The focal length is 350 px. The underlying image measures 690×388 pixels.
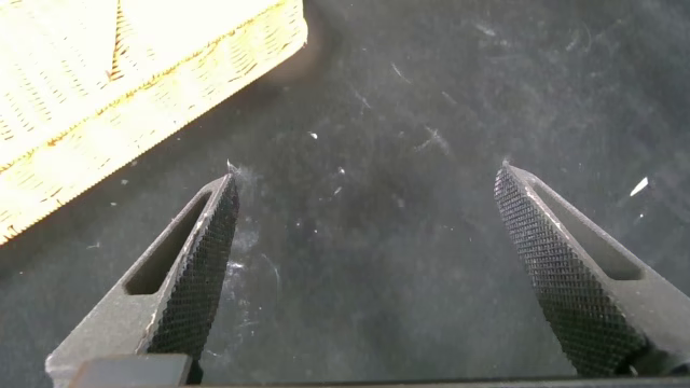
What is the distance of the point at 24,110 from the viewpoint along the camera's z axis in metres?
0.26

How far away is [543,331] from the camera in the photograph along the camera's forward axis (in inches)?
9.43

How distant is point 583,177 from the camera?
0.28 metres

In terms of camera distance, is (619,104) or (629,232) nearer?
(629,232)

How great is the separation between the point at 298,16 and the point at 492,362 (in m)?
0.29

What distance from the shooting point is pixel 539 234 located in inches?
3.78

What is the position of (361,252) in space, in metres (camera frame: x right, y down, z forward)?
(0.017, 0.043, 0.250)

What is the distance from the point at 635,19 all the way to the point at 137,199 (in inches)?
18.43

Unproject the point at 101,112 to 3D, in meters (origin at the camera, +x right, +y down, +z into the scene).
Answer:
(-0.143, -0.049, 0.209)

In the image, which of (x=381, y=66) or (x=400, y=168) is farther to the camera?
(x=381, y=66)

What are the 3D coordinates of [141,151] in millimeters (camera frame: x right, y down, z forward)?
(-149, -31, 263)

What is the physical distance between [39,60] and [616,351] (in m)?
0.39

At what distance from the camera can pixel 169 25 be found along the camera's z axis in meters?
0.29

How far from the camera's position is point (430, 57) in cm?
30.5

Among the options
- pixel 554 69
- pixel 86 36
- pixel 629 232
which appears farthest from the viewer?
pixel 554 69

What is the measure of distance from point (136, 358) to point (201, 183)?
21.1 centimetres

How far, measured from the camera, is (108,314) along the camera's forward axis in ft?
0.24

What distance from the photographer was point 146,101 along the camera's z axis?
0.23m

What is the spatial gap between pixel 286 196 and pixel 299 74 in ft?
0.35

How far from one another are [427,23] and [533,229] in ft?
0.90

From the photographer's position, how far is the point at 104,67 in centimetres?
27.7

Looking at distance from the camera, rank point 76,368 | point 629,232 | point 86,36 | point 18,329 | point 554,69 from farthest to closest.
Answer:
point 554,69 > point 86,36 > point 629,232 > point 18,329 > point 76,368
